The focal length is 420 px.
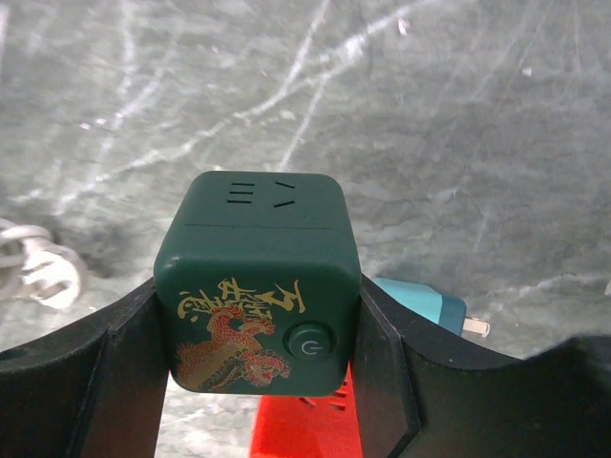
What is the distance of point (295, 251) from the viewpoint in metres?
0.109

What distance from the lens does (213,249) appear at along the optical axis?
0.108 meters

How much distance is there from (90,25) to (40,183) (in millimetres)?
108

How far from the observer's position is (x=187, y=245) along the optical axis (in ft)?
0.358

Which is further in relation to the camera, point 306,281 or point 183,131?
point 183,131

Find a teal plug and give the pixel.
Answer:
(422, 305)

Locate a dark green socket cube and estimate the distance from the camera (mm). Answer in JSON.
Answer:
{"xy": [260, 258], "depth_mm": 106}

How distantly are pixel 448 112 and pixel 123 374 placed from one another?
0.227 m

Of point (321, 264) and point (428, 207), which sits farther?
point (428, 207)

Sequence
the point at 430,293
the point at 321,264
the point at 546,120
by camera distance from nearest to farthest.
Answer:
the point at 321,264
the point at 430,293
the point at 546,120

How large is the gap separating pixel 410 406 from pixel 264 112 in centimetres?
21.2

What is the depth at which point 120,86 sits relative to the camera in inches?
10.16

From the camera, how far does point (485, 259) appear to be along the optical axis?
25.1 cm

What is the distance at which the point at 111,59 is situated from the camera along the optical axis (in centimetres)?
25.8

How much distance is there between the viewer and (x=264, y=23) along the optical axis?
0.831 ft

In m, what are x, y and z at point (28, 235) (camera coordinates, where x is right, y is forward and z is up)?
(-0.172, 0.246, -0.004)

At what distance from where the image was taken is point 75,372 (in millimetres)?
71

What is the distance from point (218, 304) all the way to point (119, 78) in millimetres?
212

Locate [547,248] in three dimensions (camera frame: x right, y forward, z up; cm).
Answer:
(14.1, 25.0, -1.1)
